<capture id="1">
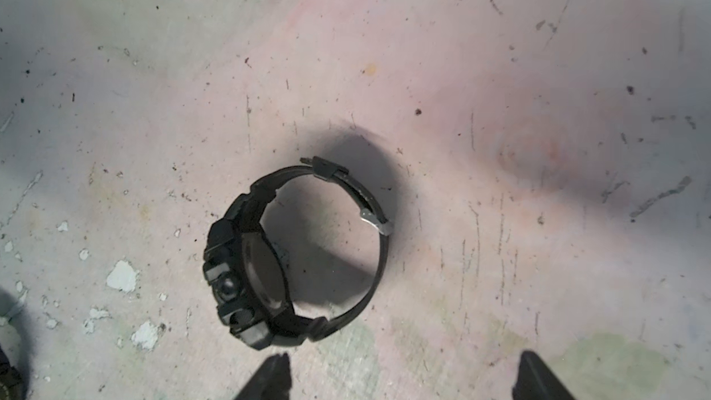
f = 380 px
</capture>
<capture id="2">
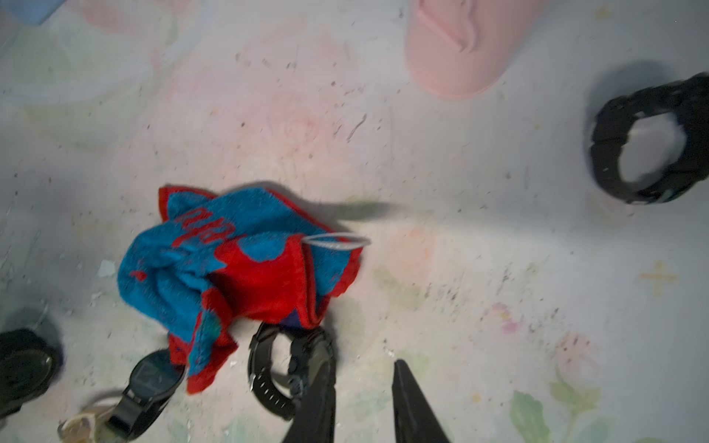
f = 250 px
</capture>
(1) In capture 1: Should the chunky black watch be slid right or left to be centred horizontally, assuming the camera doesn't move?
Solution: right
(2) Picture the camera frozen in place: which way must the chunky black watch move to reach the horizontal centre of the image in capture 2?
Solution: left
